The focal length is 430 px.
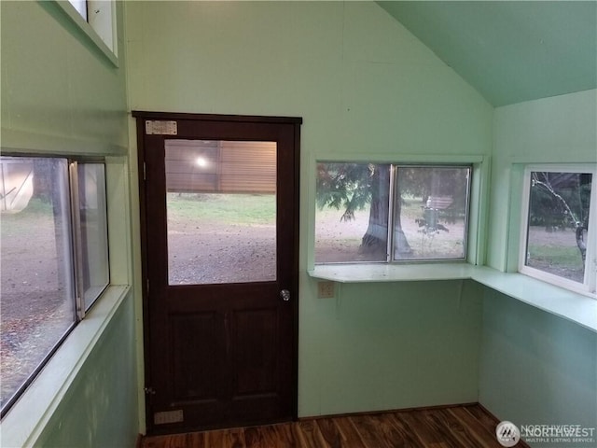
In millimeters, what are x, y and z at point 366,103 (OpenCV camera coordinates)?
(434, -776, 2746)

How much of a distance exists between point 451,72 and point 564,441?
228cm

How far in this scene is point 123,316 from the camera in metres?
2.30

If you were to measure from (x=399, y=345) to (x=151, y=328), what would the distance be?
1.67 metres

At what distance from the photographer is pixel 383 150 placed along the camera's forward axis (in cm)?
279

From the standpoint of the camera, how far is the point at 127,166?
2.45 m

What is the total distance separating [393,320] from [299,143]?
4.50 feet

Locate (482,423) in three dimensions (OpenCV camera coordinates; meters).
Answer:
(1.26, 1.36, 2.92)

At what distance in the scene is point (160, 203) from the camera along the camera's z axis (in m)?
2.59

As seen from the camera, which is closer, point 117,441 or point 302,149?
point 117,441

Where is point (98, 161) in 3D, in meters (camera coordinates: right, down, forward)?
(-1.03, -0.32, 2.21)

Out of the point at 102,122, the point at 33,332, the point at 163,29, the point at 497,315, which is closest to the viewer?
the point at 33,332

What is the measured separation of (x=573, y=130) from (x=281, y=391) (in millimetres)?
2354

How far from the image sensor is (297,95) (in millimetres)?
2662

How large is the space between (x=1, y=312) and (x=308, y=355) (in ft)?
6.69

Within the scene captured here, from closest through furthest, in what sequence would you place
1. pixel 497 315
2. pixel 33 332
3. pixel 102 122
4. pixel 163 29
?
pixel 33 332 < pixel 102 122 < pixel 163 29 < pixel 497 315

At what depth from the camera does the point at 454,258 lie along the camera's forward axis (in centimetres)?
309

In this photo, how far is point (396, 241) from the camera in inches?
117

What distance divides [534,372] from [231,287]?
76.2 inches

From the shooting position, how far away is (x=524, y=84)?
2.44 meters

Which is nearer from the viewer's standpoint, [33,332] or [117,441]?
[33,332]

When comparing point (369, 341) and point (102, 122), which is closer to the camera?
point (102, 122)

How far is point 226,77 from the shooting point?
2572 mm
